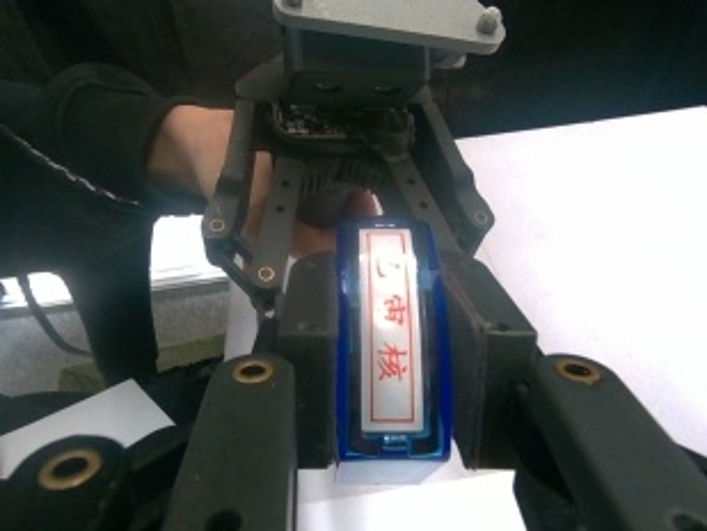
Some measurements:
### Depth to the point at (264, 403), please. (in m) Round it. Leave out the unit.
0.06

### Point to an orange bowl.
Orange bowl not found.

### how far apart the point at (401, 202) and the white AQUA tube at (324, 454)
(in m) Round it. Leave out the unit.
White AQUA tube not found.

